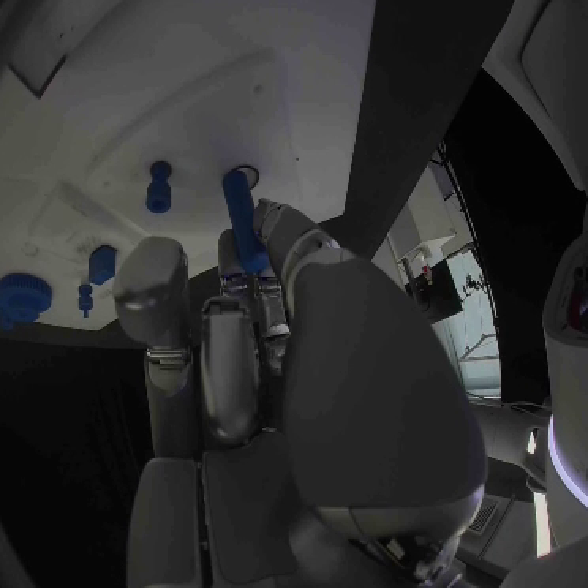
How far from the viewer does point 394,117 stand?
0.123 metres

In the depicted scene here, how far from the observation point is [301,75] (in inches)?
3.32

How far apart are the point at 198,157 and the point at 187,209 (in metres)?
0.041

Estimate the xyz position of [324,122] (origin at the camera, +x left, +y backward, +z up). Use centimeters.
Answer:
(-1.8, -11.5, 8.5)

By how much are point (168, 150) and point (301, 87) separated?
0.072m

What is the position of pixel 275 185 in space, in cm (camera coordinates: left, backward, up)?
(1.4, -14.7, 6.3)

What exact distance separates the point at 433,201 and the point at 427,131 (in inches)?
65.07

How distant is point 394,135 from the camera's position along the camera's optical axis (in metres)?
0.139

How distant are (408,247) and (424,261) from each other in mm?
182

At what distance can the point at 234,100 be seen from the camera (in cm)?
8.2

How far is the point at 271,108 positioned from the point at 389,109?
0.083m

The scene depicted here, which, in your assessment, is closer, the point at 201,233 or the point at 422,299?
the point at 201,233

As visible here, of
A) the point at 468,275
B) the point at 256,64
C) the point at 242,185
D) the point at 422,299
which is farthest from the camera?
the point at 468,275

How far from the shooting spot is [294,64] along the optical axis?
0.078 meters

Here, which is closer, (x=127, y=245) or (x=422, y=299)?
(x=127, y=245)

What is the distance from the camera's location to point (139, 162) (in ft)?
0.286

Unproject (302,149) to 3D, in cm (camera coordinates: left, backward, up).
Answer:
(-0.5, -12.9, 7.7)

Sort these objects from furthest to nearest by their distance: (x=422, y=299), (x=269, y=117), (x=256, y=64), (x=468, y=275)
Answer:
(x=468, y=275), (x=422, y=299), (x=269, y=117), (x=256, y=64)

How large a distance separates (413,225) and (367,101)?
4.917 feet

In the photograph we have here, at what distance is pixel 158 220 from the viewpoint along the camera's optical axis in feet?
0.430

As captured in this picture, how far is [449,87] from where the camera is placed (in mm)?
100

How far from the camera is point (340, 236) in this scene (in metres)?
0.287

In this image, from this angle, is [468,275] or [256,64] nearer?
[256,64]
